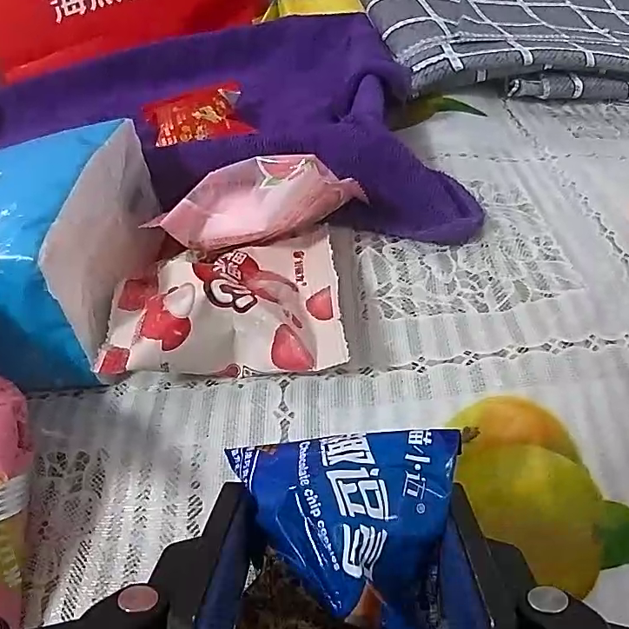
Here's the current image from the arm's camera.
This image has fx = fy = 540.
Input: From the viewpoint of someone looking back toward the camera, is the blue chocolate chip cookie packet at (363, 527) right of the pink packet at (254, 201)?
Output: no
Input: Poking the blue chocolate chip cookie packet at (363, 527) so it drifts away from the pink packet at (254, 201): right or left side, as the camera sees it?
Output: left
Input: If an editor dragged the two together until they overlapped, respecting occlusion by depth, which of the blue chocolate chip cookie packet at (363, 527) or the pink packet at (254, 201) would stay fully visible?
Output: the blue chocolate chip cookie packet
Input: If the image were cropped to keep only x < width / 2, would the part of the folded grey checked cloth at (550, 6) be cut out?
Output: yes
